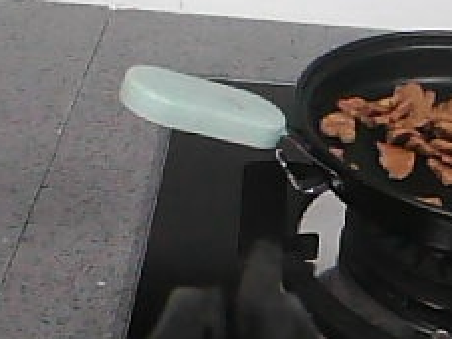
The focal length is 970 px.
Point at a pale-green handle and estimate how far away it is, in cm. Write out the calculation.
Pixel: (175, 100)
Opposite edges: (121, 87), (286, 128)
Span in the image = sqrt((286 - 121)^2 + (128 - 87)^2) = 170 px
True span ≈ 6.4 cm
Depth = focal length * true span / span in the image = 970 * 6.4 / 170 = 36.5 cm
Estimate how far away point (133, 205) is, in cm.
49.4
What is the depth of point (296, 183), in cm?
41.1
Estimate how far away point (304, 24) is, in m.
0.686
